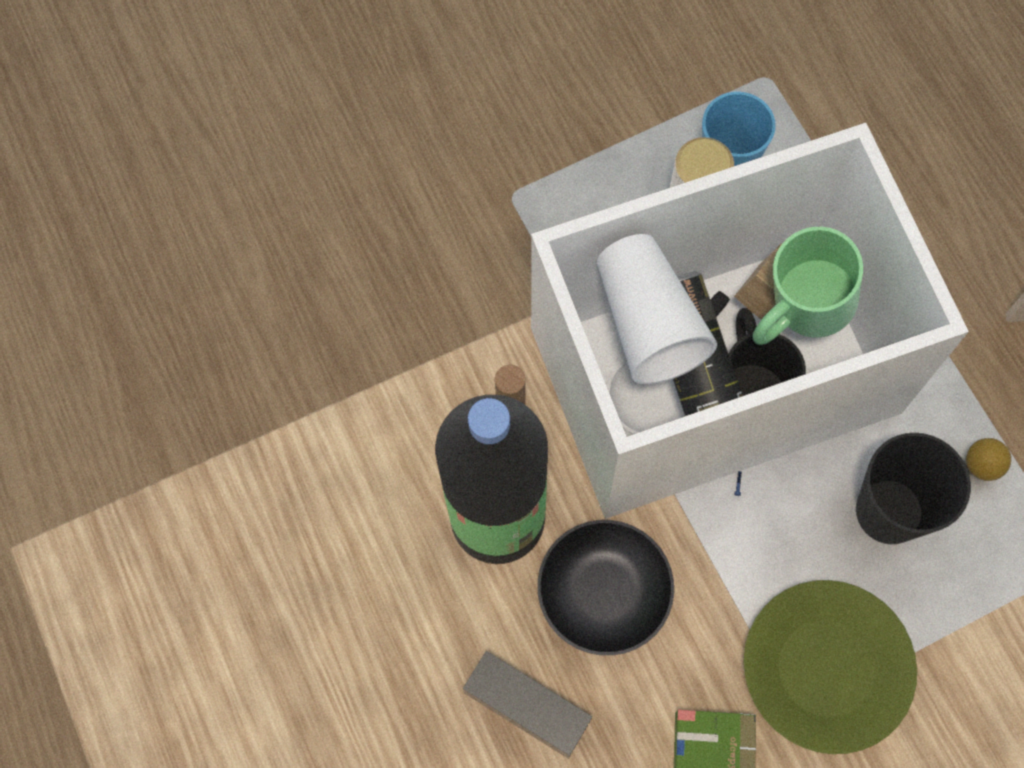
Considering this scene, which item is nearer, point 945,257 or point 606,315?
point 606,315

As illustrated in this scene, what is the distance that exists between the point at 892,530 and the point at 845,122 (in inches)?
52.18

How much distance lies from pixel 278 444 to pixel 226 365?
3.170 feet

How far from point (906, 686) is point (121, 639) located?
70.2 cm

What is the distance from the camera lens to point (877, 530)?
4.226ft

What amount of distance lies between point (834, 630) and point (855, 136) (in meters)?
0.437

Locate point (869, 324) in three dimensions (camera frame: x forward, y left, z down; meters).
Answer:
(1.343, -0.331, -0.055)

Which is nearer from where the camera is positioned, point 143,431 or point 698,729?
point 698,729

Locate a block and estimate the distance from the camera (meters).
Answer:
[527,704], 1.252 meters

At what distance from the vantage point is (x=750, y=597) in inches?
51.84

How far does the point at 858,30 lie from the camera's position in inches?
97.83

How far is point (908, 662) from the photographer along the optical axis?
4.195ft

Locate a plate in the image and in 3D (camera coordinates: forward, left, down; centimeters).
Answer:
[830, 667], at (129.2, -28.4, 25.3)

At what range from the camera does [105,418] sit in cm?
227.8

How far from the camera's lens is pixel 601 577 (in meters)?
1.322

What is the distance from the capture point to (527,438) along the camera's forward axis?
109.5cm

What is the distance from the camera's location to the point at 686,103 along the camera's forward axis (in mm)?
2444

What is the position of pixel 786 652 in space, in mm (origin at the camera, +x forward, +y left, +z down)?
(1296, -245, 240)
